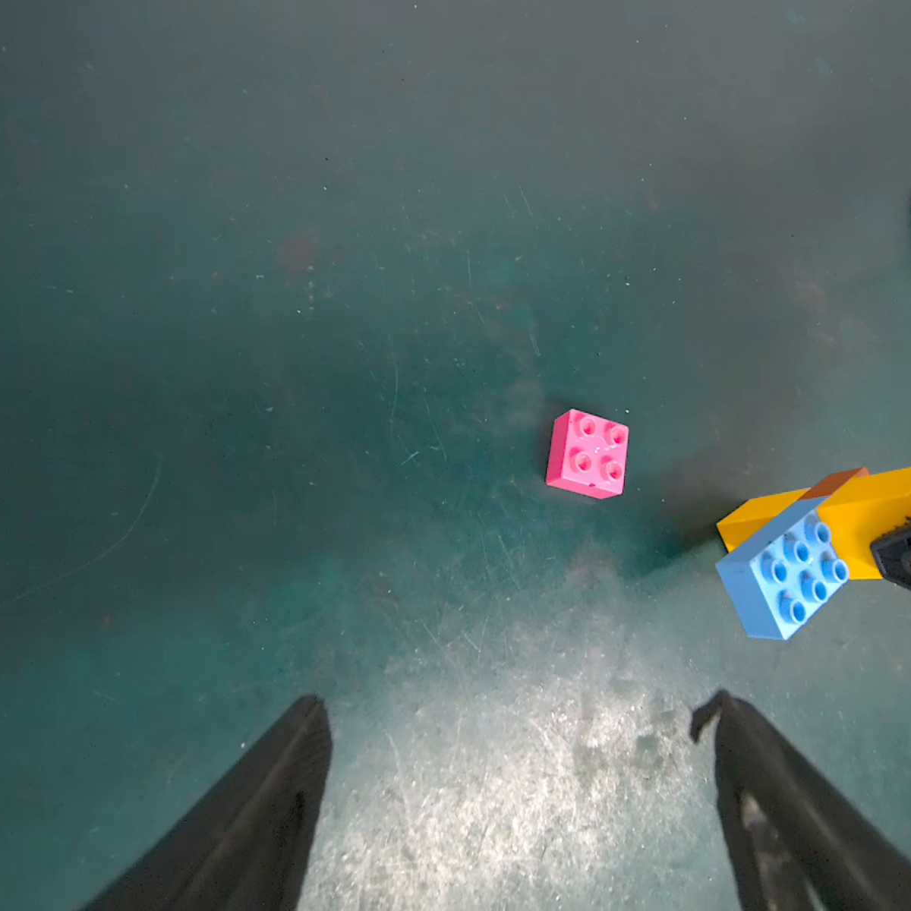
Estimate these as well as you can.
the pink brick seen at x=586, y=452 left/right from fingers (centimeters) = right by 3.0
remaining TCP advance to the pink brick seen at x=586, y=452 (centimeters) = 14.2
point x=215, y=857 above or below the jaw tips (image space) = below
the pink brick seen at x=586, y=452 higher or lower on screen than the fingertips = higher
